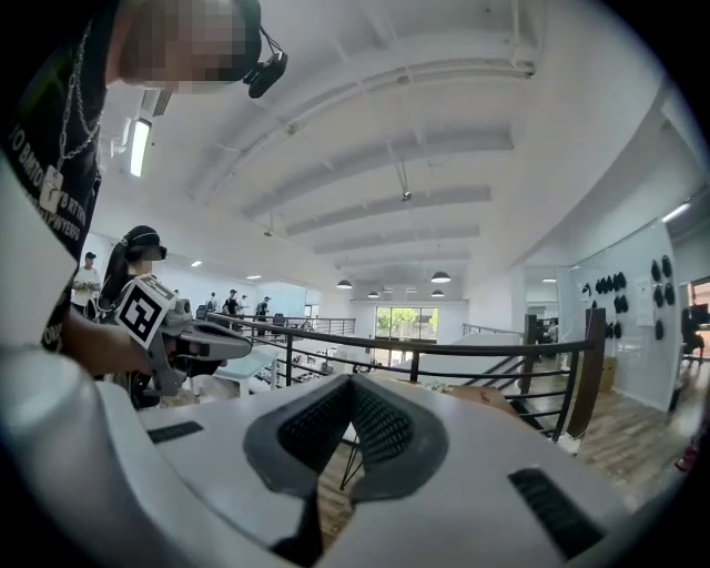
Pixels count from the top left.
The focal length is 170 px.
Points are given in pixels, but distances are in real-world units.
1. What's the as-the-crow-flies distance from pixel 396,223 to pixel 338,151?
The distance is about 2.63 metres.
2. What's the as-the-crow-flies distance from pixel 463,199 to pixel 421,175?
The distance is about 1.13 metres.
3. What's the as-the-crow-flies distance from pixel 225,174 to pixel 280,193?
The distance is about 1.23 metres.
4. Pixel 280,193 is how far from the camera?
Looks like 3.17 metres.
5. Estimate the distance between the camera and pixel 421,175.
I'd estimate 2.69 metres.
